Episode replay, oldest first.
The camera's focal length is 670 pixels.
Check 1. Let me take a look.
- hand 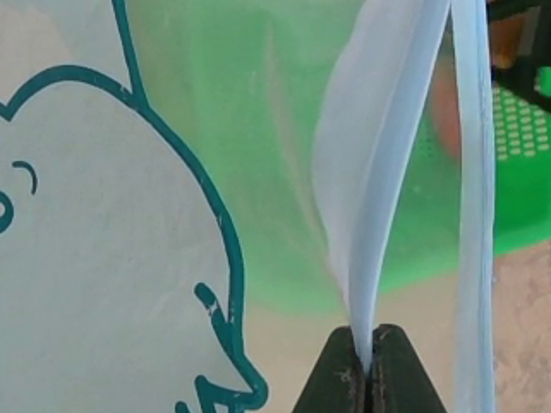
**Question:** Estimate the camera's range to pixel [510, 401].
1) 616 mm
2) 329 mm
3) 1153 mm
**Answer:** 1) 616 mm

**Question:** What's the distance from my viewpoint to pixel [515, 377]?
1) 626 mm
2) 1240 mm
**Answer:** 1) 626 mm

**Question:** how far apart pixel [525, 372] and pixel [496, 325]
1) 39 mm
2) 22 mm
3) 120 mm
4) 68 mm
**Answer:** 4) 68 mm

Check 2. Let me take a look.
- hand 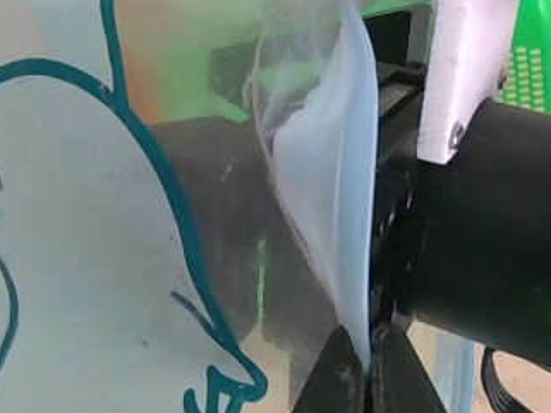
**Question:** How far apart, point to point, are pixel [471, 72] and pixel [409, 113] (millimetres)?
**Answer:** 18 mm

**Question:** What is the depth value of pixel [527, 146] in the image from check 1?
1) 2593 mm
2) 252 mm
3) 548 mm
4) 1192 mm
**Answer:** 3) 548 mm

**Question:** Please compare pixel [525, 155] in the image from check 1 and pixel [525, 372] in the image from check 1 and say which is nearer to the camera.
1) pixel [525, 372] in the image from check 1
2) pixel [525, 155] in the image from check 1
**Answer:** 2) pixel [525, 155] in the image from check 1

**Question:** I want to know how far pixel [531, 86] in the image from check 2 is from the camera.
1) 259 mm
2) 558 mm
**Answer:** 2) 558 mm

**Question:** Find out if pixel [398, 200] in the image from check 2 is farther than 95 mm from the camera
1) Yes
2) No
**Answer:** 1) Yes

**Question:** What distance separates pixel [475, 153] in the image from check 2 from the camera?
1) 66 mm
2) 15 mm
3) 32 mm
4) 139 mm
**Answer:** 4) 139 mm

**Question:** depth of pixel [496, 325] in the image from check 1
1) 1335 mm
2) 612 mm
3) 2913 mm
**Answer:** 2) 612 mm

